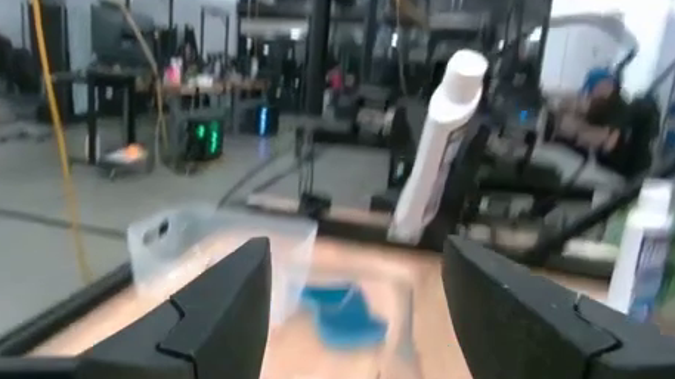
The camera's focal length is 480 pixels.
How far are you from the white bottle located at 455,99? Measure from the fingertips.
Roughly 28.0 centimeters.
